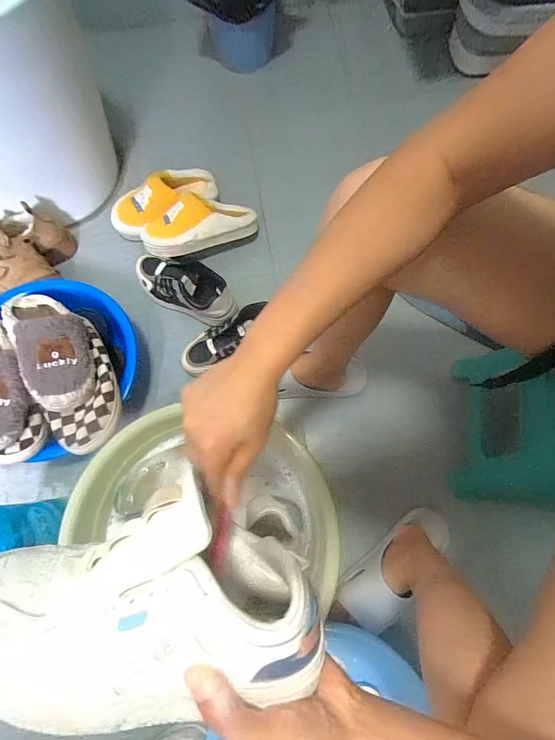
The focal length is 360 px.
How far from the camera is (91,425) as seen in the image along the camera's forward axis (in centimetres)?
58.7

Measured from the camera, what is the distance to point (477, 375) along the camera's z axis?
693 millimetres

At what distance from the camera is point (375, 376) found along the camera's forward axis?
2.406 ft

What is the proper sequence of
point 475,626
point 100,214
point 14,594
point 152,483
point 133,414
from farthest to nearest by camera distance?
point 100,214
point 133,414
point 152,483
point 475,626
point 14,594

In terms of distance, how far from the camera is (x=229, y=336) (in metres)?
0.718

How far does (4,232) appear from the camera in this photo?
72.3 cm

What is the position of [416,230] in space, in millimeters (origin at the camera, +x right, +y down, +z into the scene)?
(104, -104, 267)

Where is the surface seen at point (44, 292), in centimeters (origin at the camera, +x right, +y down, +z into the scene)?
(-45.3, -15.1, 69.5)

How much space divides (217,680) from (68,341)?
543mm

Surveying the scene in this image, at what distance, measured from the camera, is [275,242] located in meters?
0.845

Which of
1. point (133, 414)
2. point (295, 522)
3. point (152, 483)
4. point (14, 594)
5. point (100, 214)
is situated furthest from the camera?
point (100, 214)

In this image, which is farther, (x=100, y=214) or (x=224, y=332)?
(x=100, y=214)

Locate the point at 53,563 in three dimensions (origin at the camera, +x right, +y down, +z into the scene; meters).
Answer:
(-0.155, 0.134, 0.248)

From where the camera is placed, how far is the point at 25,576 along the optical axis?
0.236 m

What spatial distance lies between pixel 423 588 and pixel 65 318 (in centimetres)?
67.1

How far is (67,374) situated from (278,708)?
0.529 metres

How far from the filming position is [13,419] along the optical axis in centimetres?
56.7

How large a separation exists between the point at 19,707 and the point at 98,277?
2.664 ft

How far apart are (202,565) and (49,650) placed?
98mm

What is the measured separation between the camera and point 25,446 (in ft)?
1.943

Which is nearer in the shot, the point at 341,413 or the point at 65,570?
the point at 65,570

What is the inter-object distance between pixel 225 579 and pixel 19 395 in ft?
1.622

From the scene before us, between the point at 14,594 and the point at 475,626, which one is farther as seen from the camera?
the point at 475,626
